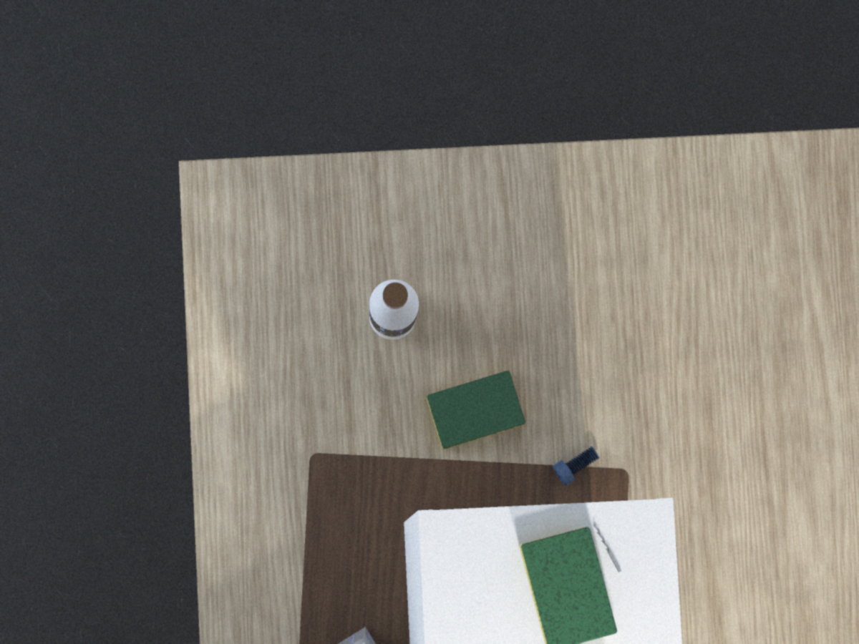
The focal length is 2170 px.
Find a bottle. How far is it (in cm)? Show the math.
Position in the image: (393, 309)
Opposite edges: (369, 309), (417, 309)
Span in pixels = 417 − 369 = 48 px
Physical span ≈ 5.8 cm
Depth = focal length × physical span / span in pixels = 2170 × 5.8 / 48 = 262.2 cm
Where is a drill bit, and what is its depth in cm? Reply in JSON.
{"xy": [608, 549], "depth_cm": 203.9}
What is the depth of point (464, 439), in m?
2.734
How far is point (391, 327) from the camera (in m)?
2.633
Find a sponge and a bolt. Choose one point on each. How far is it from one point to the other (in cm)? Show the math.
Sponge: pixel (475, 409), depth ≈ 273.9 cm
Bolt: pixel (574, 465), depth ≈ 273.7 cm
Offset across the image ≈ 14.3 cm
Depth offset = 273.9 − 273.7 = 0.2 cm
Distance = √(offset across the image² + depth offset²) = √(14.3² + 0.2²) = 14.3 cm
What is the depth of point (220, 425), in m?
2.754
